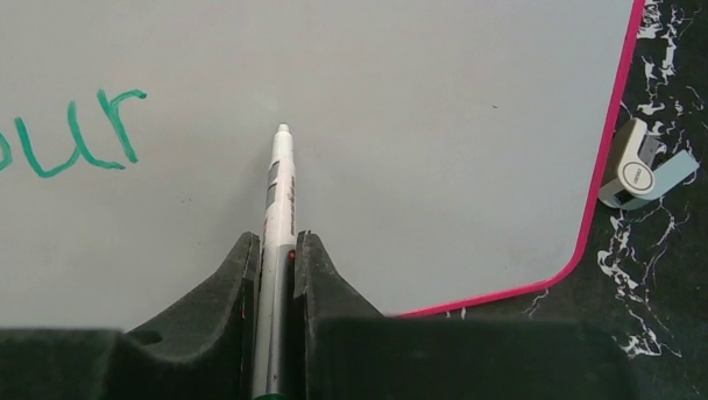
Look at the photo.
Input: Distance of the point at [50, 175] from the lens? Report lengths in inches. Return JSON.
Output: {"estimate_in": 7.6}
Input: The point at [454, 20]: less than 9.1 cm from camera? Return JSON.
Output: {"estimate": false}
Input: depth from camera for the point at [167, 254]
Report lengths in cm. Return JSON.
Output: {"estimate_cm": 22.7}
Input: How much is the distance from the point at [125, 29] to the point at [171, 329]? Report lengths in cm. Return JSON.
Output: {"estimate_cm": 14.1}
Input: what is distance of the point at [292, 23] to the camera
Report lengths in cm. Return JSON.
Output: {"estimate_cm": 19.2}
